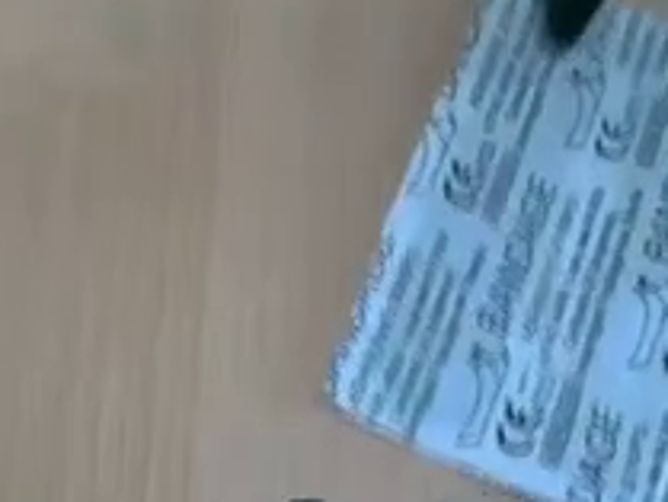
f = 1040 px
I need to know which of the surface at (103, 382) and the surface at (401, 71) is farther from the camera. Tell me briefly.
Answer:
The surface at (401, 71), it's more distant.
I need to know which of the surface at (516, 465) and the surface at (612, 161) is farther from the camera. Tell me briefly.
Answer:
The surface at (612, 161), it's more distant.
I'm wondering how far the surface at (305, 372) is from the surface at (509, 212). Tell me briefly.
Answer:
About 4.3 centimeters.
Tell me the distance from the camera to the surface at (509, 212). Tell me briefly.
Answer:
Maybe 16.5 centimeters.
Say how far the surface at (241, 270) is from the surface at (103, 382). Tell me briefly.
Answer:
~2.6 centimeters
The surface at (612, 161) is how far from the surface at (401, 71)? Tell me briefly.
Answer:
Straight line: 3.7 centimeters.
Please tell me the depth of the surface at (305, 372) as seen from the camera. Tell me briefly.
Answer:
Around 14.6 centimeters.
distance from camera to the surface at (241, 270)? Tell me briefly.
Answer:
It's about 15.0 centimeters away.
